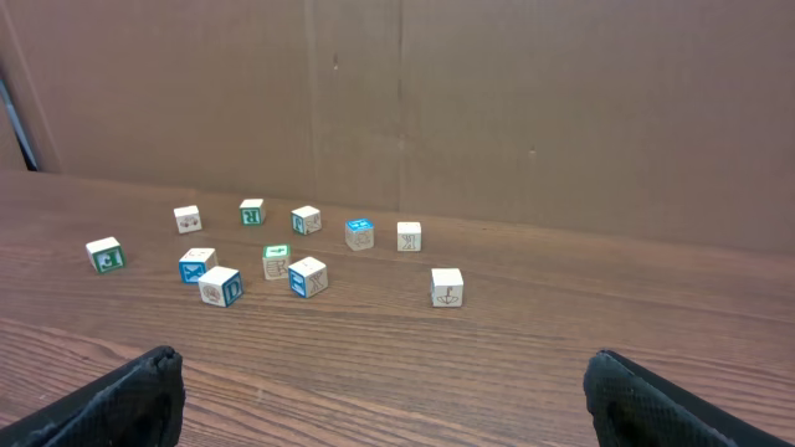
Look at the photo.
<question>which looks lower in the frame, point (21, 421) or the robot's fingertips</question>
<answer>Point (21, 421) is lower in the frame.</answer>
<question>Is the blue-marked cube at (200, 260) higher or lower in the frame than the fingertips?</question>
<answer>In the frame, the blue-marked cube at (200, 260) appears higher than the fingertips.</answer>
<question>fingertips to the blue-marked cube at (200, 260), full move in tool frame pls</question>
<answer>It's 221 millimeters to the left, 157 millimeters down and 322 millimeters forward in the gripper's frame.</answer>
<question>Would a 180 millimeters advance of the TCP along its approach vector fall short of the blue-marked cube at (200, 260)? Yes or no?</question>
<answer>yes</answer>
